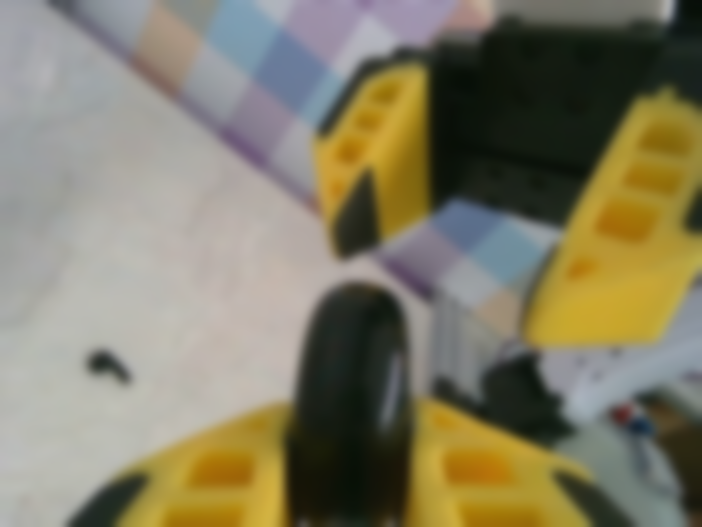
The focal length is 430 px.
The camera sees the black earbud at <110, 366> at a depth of thirteen inches.
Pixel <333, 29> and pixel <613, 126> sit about twenty-two inches from each other.
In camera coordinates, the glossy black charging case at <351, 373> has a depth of three inches.
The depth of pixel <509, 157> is six inches.
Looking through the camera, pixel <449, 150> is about seven inches away.
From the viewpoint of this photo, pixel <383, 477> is three inches away.
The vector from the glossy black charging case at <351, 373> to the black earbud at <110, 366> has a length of twelve inches.
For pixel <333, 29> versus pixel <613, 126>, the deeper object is pixel <333, 29>.
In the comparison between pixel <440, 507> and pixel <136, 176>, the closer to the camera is pixel <440, 507>.
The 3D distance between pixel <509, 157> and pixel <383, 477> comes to five inches.
